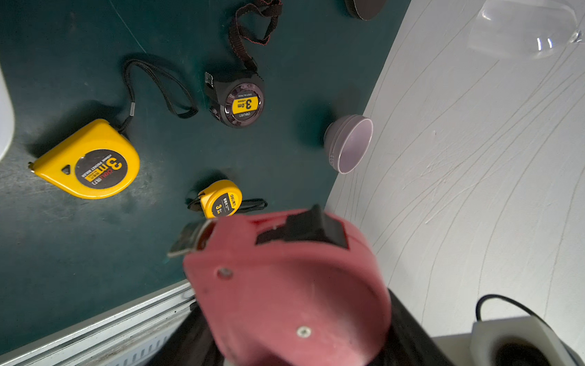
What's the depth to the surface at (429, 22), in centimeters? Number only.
47.3

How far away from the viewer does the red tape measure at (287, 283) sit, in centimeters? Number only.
6.3

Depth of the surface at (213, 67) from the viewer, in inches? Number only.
9.8

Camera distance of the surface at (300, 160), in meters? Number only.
0.449

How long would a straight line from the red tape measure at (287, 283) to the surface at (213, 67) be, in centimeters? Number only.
24.8

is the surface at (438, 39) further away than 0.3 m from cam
Yes.

